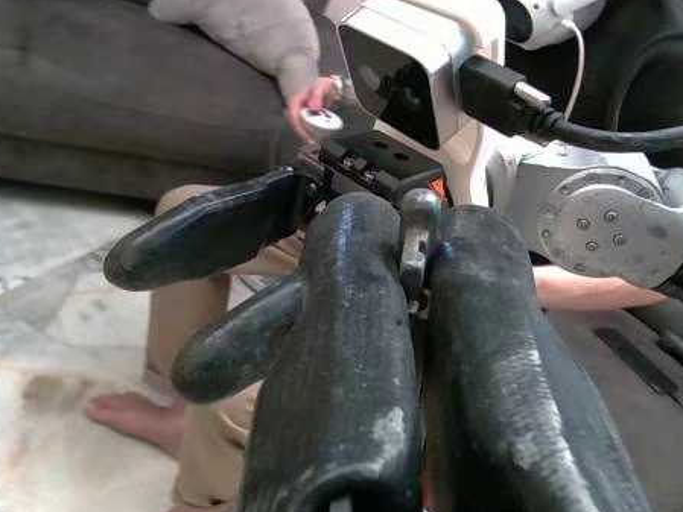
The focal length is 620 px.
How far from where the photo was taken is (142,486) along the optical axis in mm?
973

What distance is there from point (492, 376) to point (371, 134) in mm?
169

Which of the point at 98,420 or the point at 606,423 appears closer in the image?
the point at 606,423

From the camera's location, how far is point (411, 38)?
176 millimetres

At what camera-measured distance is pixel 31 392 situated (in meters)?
1.018

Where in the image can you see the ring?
(416, 237)

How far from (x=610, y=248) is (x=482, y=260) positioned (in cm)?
21.7

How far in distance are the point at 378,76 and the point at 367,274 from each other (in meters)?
0.134

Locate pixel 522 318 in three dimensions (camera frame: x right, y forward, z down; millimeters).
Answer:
(20, 67, 7)

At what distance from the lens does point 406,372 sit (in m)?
0.062

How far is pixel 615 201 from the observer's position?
0.261 metres

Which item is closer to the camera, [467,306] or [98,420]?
[467,306]

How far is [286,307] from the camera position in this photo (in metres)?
0.144

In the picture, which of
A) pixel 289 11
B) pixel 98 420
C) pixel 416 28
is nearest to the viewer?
pixel 416 28

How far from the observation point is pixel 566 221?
10.70 inches

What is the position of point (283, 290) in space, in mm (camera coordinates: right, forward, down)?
(-14, 148, 8)

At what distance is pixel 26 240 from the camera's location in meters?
1.258

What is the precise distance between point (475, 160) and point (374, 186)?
35mm
